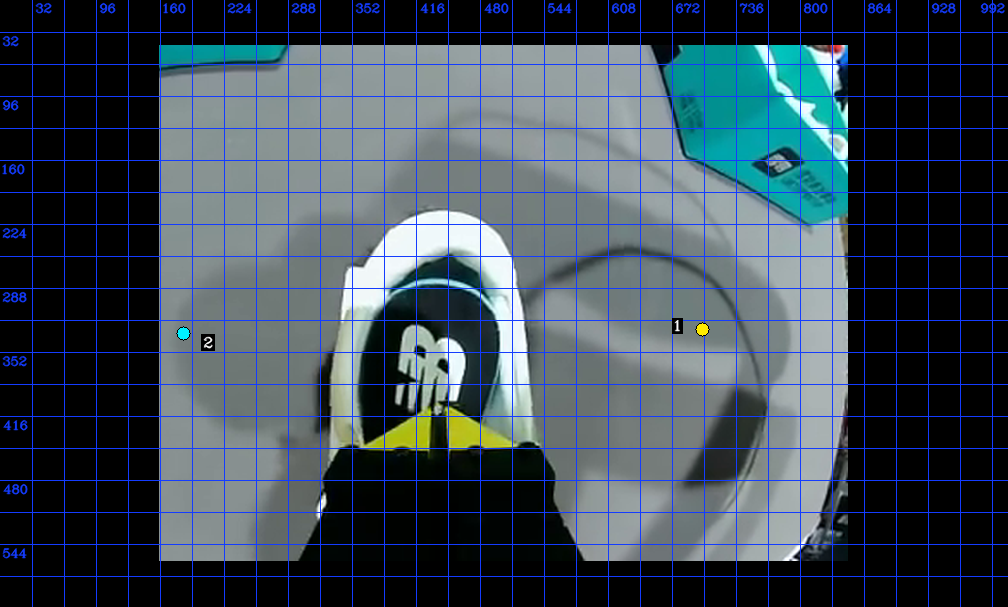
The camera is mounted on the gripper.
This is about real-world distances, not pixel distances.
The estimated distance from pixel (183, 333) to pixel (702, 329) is 423 mm.
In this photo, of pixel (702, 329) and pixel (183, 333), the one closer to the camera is pixel (183, 333).
